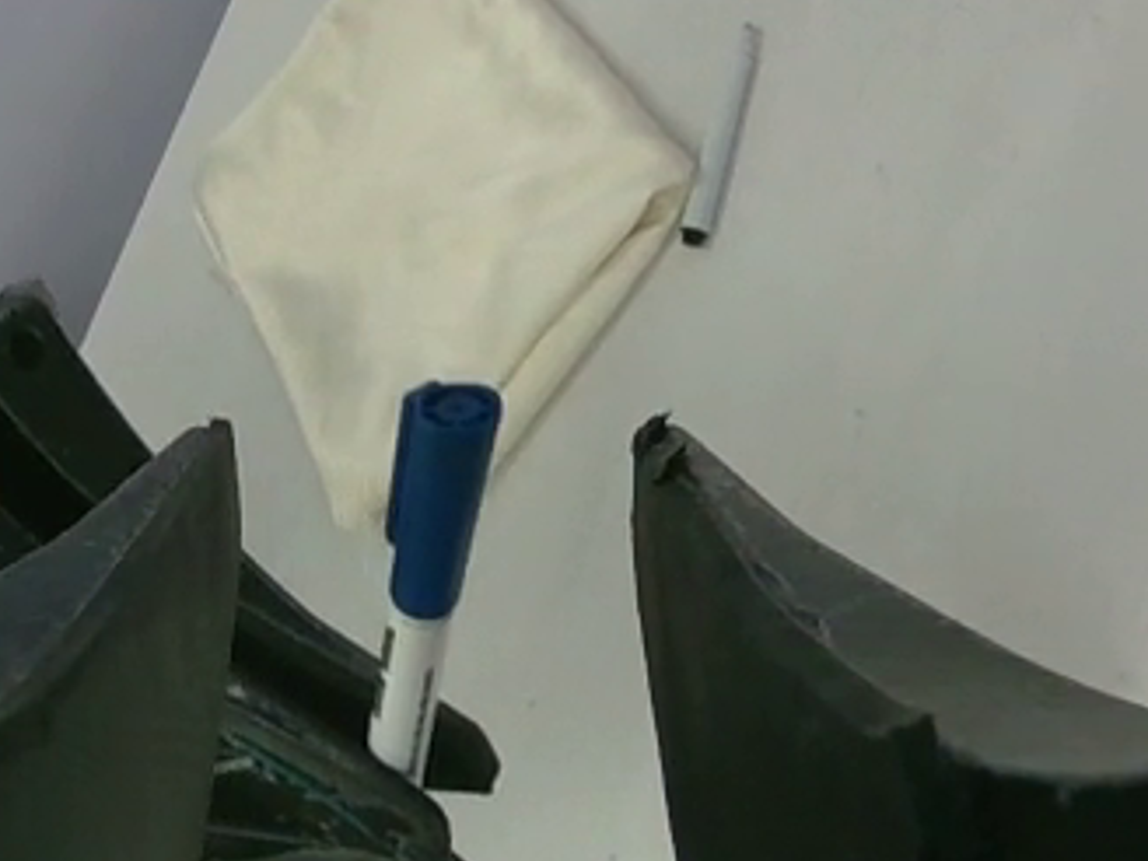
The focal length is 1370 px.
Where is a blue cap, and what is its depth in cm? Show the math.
Location: (446, 425)
Edge pixels: (394, 488), (479, 508)
Size in pixels = √((479 - 394)² + (508 - 488)²) = 87 px
Physical size ≈ 1.2 cm
Depth = focal length · physical size / size in pixels = 1370 · 1.2 / 87 = 18.9 cm
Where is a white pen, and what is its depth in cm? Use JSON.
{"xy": [719, 152], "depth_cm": 47.9}
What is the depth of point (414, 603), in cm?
19.9
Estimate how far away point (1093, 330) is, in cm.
37.4
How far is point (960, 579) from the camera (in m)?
0.38
